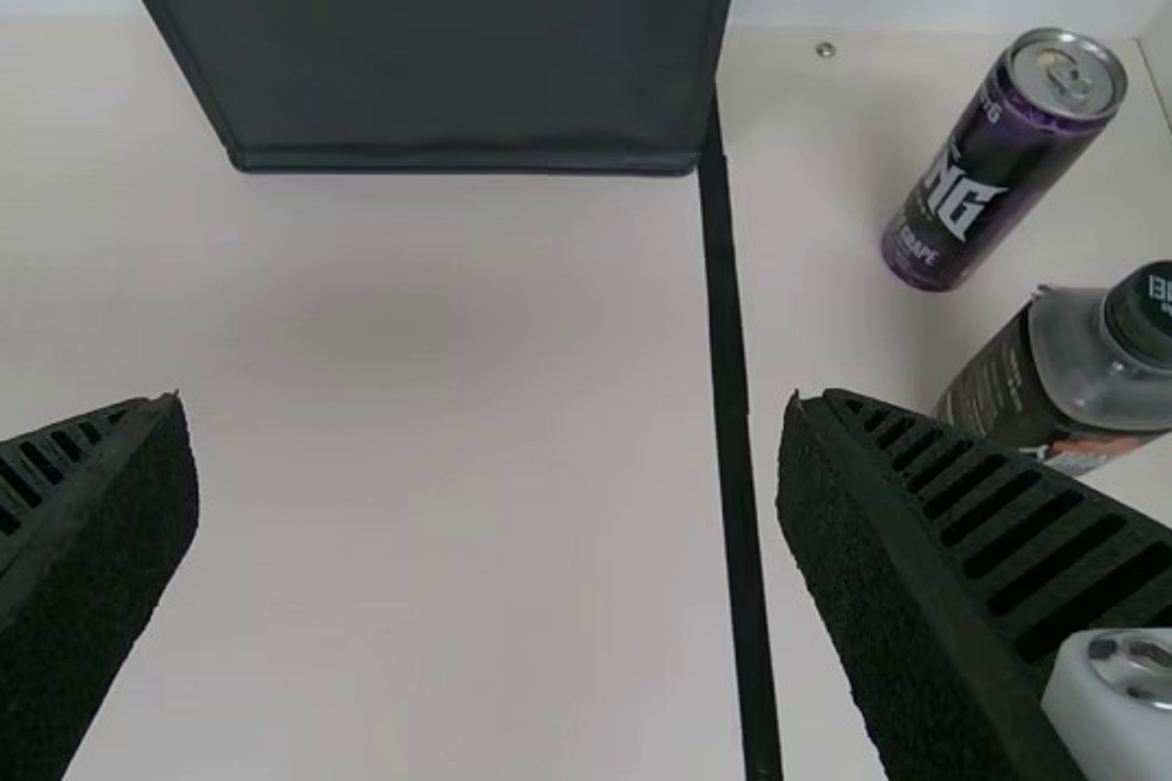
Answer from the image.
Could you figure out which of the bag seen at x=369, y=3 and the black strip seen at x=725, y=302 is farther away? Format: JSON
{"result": "black strip"}
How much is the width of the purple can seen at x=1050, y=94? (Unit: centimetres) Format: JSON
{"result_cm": 5.3}
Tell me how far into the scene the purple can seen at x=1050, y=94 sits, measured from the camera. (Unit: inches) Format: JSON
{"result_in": 14.9}
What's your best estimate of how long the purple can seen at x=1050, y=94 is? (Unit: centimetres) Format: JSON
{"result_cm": 15.4}
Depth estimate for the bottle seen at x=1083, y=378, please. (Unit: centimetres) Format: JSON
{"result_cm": 34.2}
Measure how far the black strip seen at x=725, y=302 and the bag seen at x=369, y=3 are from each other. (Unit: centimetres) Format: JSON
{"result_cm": 25.1}
